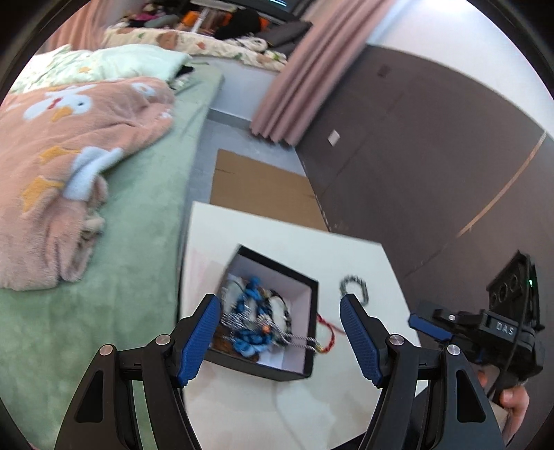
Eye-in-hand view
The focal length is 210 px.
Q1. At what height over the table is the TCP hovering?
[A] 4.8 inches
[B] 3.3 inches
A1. A

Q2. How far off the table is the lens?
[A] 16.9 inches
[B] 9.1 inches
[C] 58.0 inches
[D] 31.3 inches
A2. B

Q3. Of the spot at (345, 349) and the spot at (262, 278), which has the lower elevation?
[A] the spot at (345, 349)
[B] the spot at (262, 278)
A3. A

